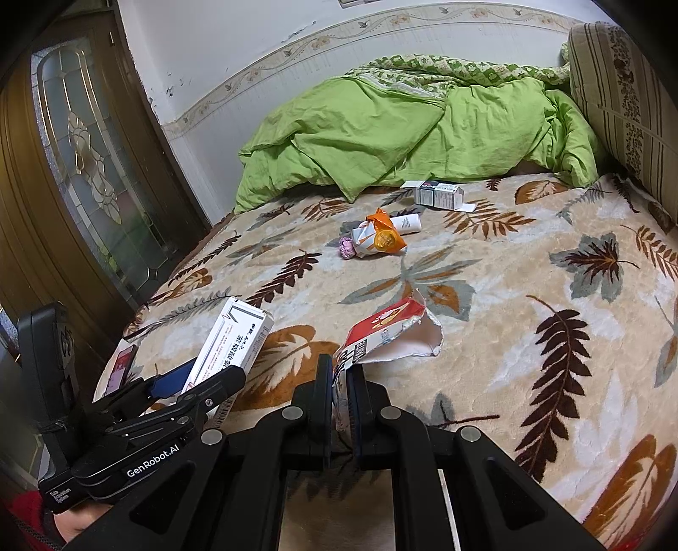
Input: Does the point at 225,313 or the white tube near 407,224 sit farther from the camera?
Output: Farther: the white tube near 407,224
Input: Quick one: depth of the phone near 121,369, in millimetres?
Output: 350 mm or so.
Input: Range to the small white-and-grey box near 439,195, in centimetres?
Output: Around 40.9 cm.
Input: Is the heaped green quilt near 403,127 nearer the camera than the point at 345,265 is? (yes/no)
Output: no
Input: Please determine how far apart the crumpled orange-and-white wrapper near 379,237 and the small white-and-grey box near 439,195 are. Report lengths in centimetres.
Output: Roughly 17.0 cm.
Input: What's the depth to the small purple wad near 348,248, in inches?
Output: Looks like 14.9 in.
